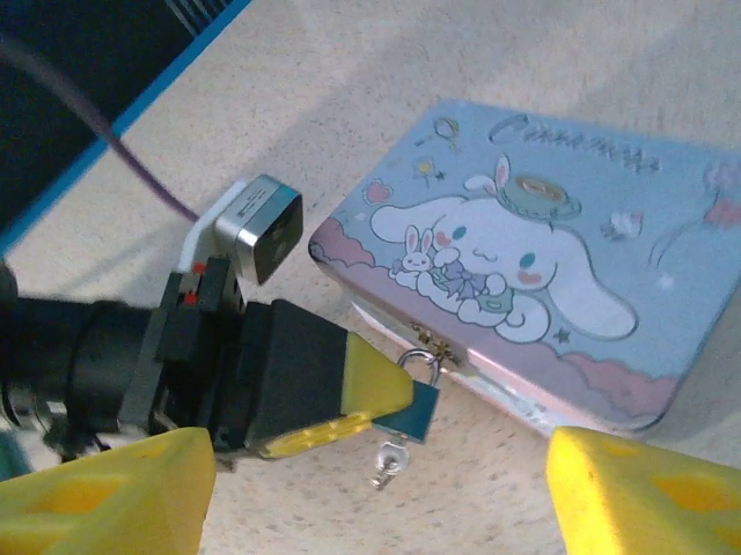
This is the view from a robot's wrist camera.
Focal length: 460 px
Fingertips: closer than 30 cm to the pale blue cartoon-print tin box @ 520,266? yep
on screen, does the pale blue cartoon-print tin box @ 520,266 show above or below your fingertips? above
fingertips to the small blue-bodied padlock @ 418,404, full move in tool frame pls 1.8 cm to the right, 6.2 cm down, 8.4 cm forward
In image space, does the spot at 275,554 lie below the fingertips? yep
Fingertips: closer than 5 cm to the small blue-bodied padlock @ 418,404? nope
